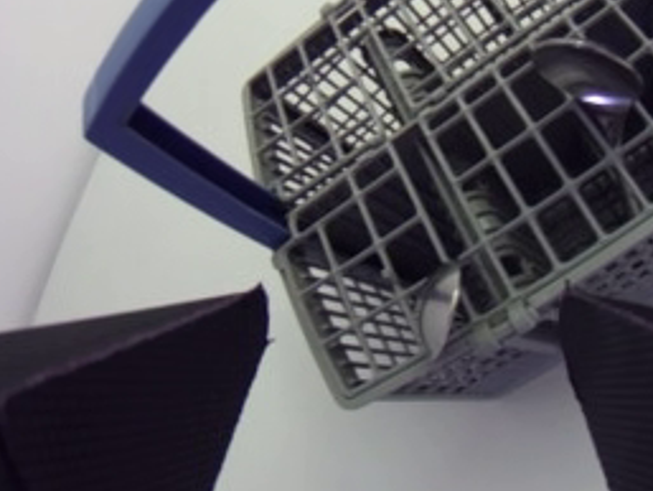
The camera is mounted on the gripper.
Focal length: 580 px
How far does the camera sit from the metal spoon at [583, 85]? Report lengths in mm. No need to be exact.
139 millimeters
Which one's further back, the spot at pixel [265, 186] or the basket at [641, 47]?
The spot at pixel [265, 186]
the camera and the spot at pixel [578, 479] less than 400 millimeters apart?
Yep
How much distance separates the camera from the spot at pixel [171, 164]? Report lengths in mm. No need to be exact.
159 millimeters
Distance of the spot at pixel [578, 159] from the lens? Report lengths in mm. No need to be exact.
159 millimeters
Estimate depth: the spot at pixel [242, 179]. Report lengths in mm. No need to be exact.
192 millimeters
